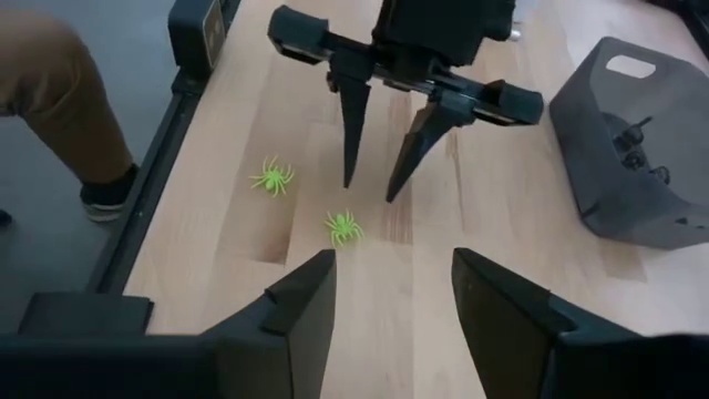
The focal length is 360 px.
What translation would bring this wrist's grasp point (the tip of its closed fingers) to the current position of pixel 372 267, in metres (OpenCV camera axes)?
(0.003, 0.032, 0.171)

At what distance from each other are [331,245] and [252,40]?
22.2cm

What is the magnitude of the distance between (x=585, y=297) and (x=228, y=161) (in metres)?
0.327

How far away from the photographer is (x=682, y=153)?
0.379 m

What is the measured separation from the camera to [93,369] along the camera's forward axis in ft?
0.123

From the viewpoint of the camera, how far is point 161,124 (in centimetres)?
28.7

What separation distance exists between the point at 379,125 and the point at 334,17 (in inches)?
5.68

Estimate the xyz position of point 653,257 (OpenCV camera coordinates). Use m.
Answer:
(0.294, 0.055, 0.352)

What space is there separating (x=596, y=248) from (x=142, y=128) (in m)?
1.301

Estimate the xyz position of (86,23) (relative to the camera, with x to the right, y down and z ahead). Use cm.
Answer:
(-101.2, -67.3, 134.8)

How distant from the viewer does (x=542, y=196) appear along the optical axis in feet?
1.168

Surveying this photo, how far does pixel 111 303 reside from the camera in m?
0.221

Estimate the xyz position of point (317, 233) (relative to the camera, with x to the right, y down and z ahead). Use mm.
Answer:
(-30, 24, 283)

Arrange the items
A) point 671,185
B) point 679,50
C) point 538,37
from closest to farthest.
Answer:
point 671,185 → point 538,37 → point 679,50

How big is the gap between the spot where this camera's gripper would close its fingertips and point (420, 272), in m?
0.187

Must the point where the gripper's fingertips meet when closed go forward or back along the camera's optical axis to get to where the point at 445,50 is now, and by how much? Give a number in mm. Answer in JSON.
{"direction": "forward", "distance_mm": 88}

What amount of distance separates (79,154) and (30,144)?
0.515 m

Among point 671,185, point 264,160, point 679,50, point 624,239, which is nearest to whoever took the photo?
point 264,160

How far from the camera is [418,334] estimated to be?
26.4 centimetres

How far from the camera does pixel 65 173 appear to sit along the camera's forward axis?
3.420 ft

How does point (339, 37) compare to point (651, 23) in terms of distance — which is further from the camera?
point (651, 23)

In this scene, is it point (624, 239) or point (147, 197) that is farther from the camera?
point (624, 239)

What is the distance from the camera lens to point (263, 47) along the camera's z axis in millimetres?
354

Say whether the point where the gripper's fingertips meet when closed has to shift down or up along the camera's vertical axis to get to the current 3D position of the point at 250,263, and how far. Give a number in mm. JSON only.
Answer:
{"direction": "down", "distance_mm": 26}

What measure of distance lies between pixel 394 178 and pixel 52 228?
43.01 inches

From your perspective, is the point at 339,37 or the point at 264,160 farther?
the point at 264,160

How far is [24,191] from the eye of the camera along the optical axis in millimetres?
989
